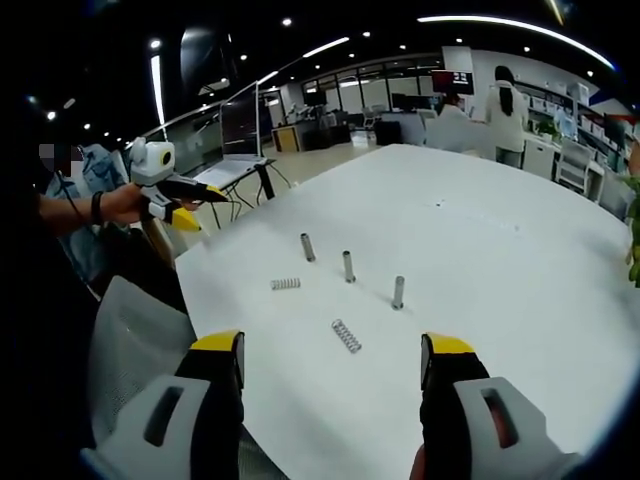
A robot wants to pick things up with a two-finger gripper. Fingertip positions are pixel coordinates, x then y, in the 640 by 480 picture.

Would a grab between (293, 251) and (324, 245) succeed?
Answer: Yes

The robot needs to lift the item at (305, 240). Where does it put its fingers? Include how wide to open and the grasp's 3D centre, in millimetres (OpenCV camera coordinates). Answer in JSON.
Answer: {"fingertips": [[296, 256], [319, 243]], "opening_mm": 50, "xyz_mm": [-35, 9, 383]}

